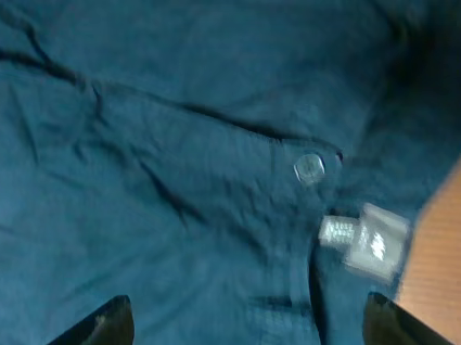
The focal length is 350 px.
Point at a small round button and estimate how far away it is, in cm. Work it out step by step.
Location: (308, 167)
Endpoints: (305, 154), (313, 183)
Size in the image = √((313 - 305)² + (183 - 154)²) = 30 px
True size ≈ 2.0 cm
Distance from the camera = focal length · true size / size in the image = 350 · 2.0 / 30 = 23.3 cm
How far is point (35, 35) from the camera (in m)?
0.287
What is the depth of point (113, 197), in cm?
27.1
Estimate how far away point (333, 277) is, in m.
0.222
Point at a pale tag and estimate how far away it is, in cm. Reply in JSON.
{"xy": [366, 239], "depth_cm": 21.7}
